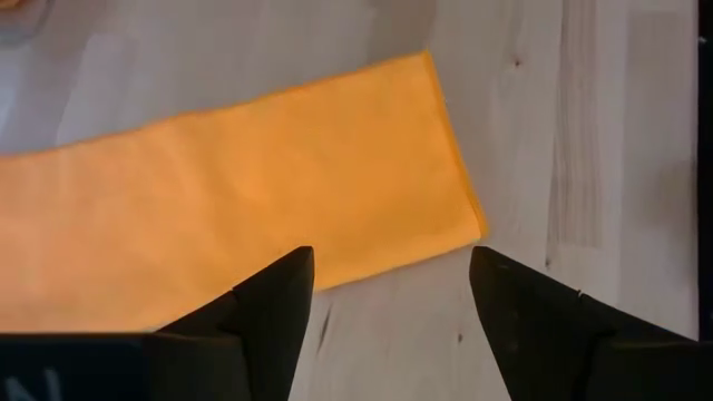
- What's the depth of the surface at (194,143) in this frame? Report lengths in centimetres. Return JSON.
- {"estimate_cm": 27.2}
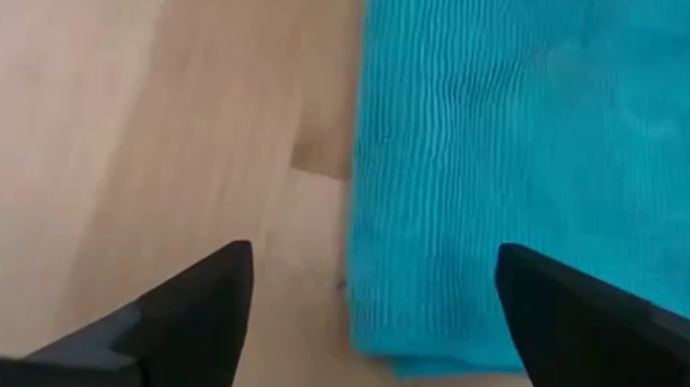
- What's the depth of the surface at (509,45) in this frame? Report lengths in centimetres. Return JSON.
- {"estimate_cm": 14.3}
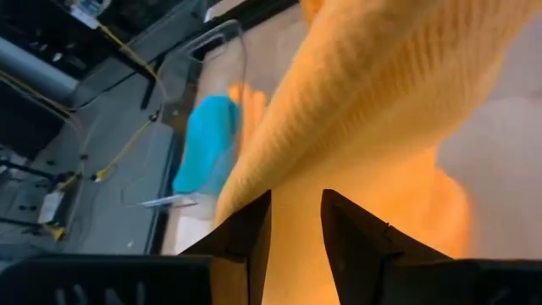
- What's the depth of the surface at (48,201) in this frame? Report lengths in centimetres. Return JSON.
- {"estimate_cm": 259.3}
